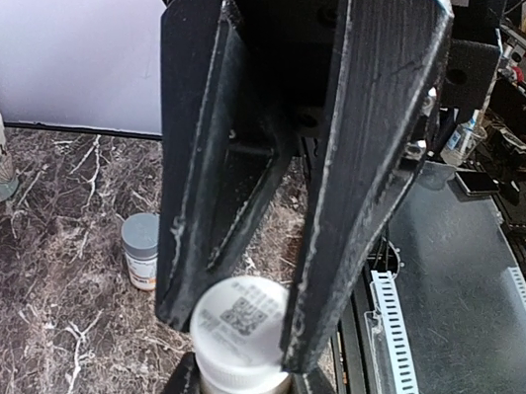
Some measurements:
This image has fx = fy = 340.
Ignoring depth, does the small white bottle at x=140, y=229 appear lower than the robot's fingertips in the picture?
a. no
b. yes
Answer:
a
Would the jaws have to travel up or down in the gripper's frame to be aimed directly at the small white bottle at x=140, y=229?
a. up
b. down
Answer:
b
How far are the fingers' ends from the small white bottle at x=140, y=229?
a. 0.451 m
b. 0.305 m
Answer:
b
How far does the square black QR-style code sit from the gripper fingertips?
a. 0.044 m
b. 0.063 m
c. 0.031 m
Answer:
c
